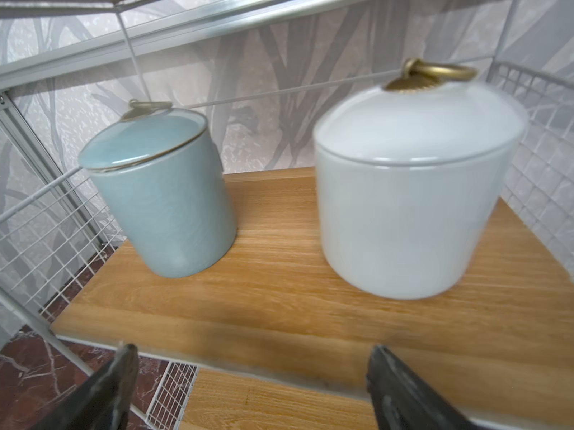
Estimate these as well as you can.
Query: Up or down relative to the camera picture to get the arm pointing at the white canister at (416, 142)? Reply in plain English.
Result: In the wrist camera frame, the gripper points at the white canister by going up.
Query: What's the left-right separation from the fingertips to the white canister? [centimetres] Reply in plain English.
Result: For the fingers to line up with the white canister, the hand should shift 5.5 centimetres right.
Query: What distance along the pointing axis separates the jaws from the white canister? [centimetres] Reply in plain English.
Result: Looking down the gripper's axis, the fingertips are behind the white canister by 2.1 centimetres.
